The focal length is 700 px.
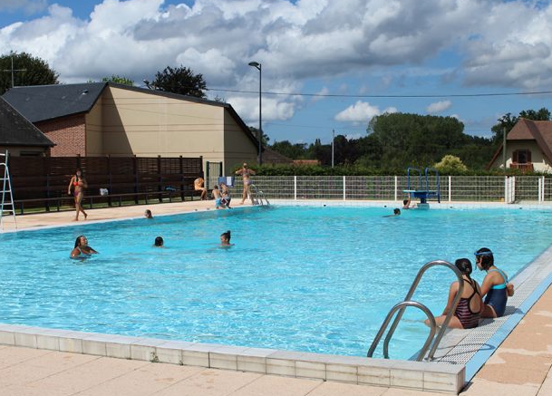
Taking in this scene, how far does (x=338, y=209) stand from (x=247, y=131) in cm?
1642

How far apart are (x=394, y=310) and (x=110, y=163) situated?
983 inches

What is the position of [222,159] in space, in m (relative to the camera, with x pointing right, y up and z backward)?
(-3.25, 2.31, -42.50)

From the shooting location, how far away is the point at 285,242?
19214 millimetres

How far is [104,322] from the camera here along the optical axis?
33.3 feet

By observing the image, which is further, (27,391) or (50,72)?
(50,72)

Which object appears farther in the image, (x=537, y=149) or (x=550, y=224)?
(x=537, y=149)

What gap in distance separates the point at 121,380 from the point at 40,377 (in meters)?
0.69

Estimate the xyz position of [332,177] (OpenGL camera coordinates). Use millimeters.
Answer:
(2800, 1037, -34802)

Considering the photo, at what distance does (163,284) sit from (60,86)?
117ft

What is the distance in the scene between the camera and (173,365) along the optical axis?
593 cm

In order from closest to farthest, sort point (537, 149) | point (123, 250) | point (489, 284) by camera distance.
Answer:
1. point (489, 284)
2. point (123, 250)
3. point (537, 149)

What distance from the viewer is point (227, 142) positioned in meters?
43.1

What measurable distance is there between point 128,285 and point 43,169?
15093 millimetres

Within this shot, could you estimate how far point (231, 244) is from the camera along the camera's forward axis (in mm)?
18467

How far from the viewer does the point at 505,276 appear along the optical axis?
845cm

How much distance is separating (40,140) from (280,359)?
30.4 metres

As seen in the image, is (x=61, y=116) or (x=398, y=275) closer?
(x=398, y=275)

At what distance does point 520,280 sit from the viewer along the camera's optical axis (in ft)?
35.9

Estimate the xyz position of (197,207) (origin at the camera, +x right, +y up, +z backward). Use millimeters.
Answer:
(-3165, -402, -28019)

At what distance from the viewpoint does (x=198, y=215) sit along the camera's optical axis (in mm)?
25920

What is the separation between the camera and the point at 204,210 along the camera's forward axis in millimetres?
26579

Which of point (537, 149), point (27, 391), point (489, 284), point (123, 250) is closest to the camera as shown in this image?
point (27, 391)
